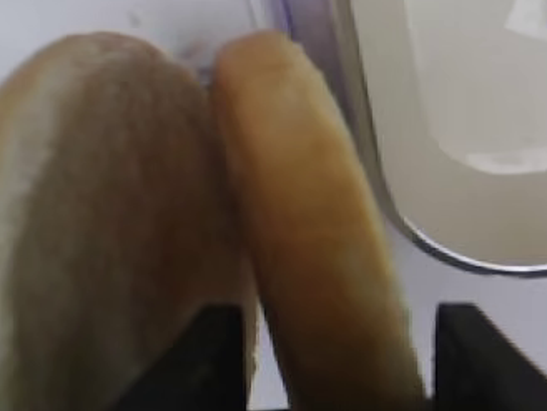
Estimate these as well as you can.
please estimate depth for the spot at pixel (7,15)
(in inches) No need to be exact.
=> 7
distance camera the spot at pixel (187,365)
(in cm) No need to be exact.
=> 10
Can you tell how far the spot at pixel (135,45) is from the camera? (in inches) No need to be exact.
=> 6
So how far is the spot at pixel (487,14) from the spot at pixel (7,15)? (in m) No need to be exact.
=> 0.10
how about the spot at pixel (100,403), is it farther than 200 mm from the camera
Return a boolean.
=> False
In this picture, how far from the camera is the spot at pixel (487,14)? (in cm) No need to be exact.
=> 16
